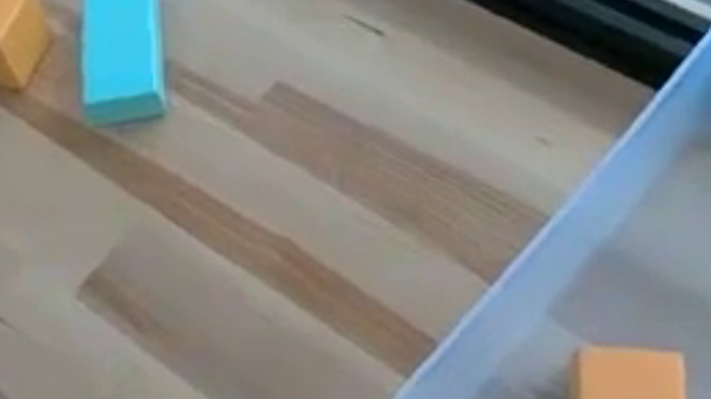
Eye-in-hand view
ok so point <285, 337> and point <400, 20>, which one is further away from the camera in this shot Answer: point <400, 20>
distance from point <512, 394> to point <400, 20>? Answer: 15.6 centimetres
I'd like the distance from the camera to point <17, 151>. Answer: 33.8 centimetres
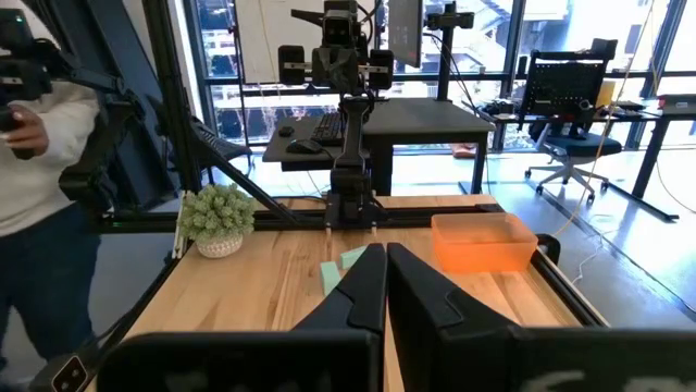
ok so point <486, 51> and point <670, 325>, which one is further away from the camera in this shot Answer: point <486, 51>
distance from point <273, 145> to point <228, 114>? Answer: 248.9 centimetres
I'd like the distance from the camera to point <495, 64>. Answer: 347.3 centimetres
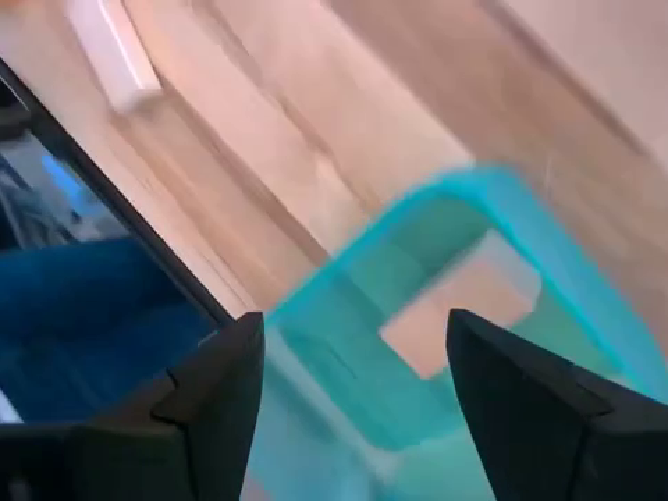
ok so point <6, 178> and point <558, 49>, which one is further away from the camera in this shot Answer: point <6, 178>
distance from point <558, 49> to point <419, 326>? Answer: 11.5 centimetres
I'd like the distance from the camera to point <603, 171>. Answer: 16.7 centimetres
